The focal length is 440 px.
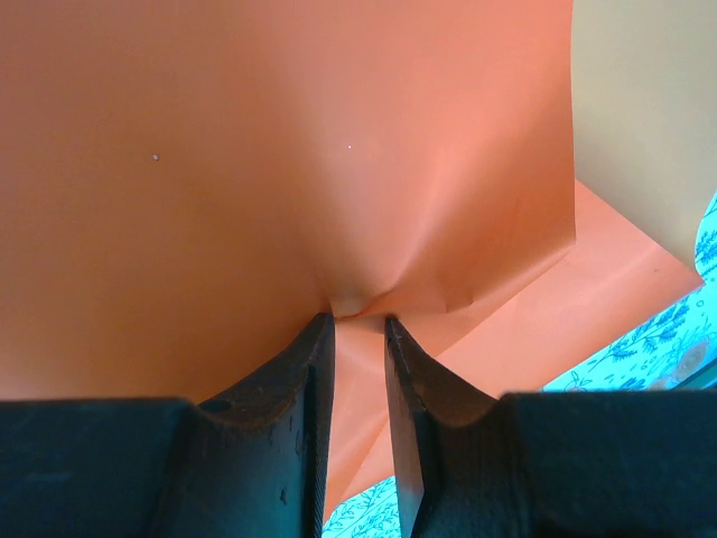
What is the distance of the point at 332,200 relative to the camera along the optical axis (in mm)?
127

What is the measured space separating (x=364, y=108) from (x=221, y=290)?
65mm

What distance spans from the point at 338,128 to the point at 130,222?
59 millimetres

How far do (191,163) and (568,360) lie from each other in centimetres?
20.0

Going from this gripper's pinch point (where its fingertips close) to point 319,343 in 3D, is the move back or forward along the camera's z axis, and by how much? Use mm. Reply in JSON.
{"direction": "back", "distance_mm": 35}

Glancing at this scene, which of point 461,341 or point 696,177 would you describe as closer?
point 461,341

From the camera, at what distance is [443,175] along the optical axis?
0.139 meters

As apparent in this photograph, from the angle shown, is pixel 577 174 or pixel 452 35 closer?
pixel 452 35

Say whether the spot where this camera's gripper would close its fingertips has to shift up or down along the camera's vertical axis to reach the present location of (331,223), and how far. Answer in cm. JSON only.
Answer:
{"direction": "up", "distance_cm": 3.2}

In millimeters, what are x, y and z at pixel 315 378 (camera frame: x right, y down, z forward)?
(-8, 24, 96)

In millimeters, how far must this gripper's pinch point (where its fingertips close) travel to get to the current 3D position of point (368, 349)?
16

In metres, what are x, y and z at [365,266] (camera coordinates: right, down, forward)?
(0.004, -0.001, 0.143)

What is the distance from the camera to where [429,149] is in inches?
5.25

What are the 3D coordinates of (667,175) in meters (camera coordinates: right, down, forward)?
(0.150, -0.045, 0.208)

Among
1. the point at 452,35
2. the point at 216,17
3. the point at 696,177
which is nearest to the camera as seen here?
the point at 216,17

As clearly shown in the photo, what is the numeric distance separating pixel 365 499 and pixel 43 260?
0.176 metres

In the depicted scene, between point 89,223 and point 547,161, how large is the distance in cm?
14.3

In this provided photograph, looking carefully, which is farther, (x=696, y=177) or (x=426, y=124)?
(x=696, y=177)

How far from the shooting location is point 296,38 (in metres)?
0.107

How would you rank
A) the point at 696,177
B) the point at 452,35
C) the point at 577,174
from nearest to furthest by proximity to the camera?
the point at 452,35 → the point at 577,174 → the point at 696,177

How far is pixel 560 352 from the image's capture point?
215 mm

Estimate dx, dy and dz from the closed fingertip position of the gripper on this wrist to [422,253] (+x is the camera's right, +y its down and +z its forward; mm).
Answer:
(22, -24, 0)

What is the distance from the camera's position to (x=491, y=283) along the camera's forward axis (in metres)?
0.166

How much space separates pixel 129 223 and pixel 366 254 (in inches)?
2.69

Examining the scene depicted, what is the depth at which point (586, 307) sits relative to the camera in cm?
20.3

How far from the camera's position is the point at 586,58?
0.155 metres

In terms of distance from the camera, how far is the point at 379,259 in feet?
0.471
